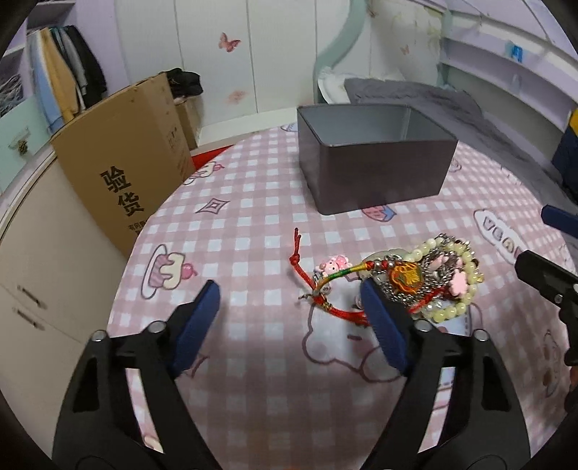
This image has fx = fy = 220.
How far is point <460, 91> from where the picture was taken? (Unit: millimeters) 1155 millimeters
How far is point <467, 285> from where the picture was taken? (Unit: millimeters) 119 millimeters
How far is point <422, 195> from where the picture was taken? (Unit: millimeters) 196 millimeters
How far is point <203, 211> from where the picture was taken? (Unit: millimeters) 203 millimeters
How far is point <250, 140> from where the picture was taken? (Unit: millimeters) 298 millimeters
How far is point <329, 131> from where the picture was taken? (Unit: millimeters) 228 millimeters
